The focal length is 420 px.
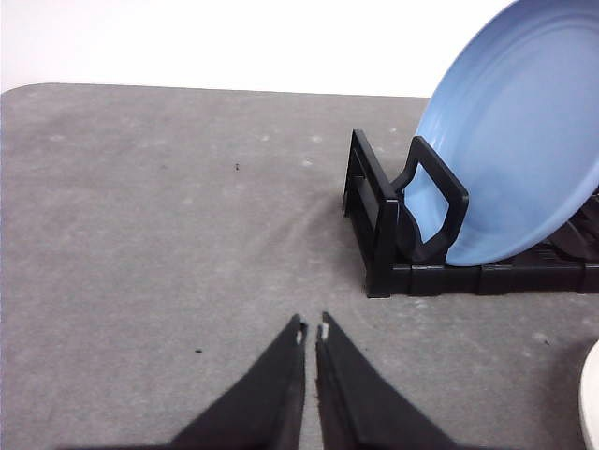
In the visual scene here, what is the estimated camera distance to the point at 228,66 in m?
0.68

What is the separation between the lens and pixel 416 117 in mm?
635

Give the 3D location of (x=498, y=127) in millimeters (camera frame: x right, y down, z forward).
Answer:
(143, -74, 328)

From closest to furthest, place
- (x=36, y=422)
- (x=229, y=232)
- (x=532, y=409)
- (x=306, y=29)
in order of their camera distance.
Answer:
(x=36, y=422)
(x=532, y=409)
(x=229, y=232)
(x=306, y=29)

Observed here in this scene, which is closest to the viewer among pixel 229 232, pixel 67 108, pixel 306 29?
pixel 229 232

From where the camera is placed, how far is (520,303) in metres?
0.30

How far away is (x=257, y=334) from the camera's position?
0.27 m

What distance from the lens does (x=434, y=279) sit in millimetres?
298

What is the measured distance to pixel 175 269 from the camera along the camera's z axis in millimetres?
313

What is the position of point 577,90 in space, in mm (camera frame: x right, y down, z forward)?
(164, -83, 264)

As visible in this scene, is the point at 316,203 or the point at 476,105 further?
the point at 316,203

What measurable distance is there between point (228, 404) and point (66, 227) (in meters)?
0.33

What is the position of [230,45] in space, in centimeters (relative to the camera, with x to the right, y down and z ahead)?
(-12.5, -27.6, 66.0)

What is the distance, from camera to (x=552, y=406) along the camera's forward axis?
23.5 cm

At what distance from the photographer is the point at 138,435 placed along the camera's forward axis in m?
0.21

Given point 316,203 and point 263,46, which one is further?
point 263,46

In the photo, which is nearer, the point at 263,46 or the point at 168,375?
the point at 168,375

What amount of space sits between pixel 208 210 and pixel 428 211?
0.630 ft

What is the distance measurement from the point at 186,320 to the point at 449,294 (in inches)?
7.19

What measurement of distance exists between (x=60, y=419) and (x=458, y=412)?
8.03 inches

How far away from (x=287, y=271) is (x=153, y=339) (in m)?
0.10

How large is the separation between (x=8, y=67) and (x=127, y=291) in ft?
1.89

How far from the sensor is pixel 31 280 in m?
0.29
